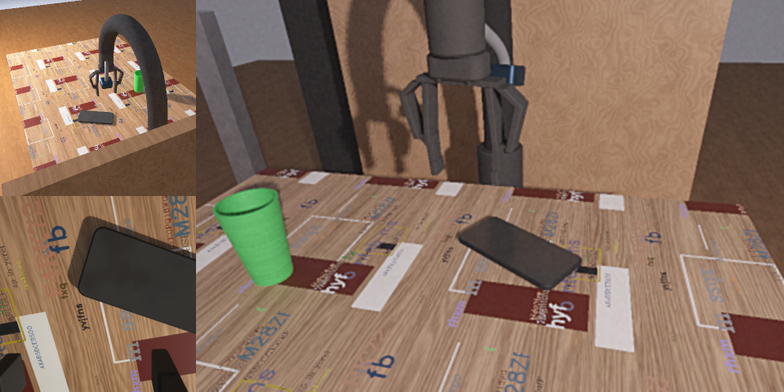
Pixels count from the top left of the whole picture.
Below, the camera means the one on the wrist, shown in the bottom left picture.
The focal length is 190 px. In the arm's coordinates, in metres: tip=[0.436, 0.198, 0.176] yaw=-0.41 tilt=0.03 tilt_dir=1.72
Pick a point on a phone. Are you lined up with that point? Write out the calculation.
Phone: pixel (154, 282)
Going straight down, the gripper lands at: (106, 303)
Offset right in the image ~ 0.052 m
Offset up in the image ~ 0.024 m
Image right, in the arm's axes = (cos(yaw), sin(yaw)) = (cos(-0.41), sin(-0.41)) = (0.917, -0.399)
Image up, in the arm's axes = (-sin(yaw), cos(yaw)) = (0.399, 0.917)
Move = offset right * image right + offset up * image up = 0.052 * (0.917, -0.399) + 0.024 * (0.399, 0.917) = (0.057, 0.001) m
Goal = tip + move = (0.436, 0.198) + (0.057, 0.001) = (0.493, 0.199) m
Distance to move = sqrt(0.057**2 + 0.001**2) = 0.057 m
Lined up (within 0.02 m)? 0.057 >= 0.02, so no
